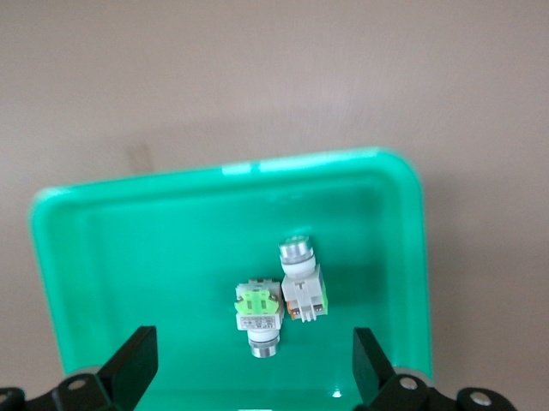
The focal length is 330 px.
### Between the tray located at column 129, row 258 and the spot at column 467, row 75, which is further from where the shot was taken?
the tray located at column 129, row 258

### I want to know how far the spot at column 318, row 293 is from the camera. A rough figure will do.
approx. 278mm

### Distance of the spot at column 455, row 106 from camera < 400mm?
yes

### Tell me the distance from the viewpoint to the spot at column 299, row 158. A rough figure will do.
approx. 262mm

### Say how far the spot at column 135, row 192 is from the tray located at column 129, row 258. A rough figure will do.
approx. 78mm

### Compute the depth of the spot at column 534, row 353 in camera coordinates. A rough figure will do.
approx. 288mm

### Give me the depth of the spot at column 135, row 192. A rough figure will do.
approx. 285mm

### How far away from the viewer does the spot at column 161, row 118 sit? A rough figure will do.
approx. 296mm

